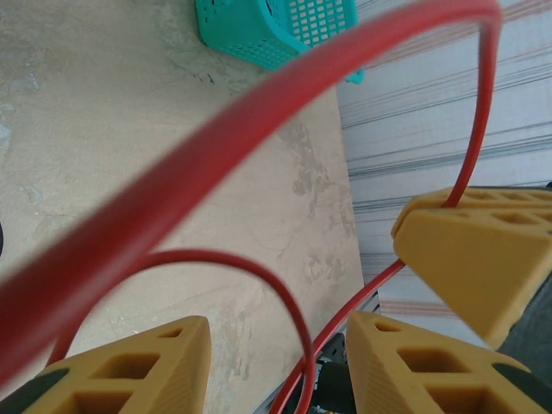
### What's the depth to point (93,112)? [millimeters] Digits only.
261

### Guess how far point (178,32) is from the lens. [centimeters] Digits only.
34.1

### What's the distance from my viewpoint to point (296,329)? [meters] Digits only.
0.461

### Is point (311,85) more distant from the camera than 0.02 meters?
yes

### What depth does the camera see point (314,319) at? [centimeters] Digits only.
50.7

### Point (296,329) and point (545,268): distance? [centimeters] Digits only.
41.3

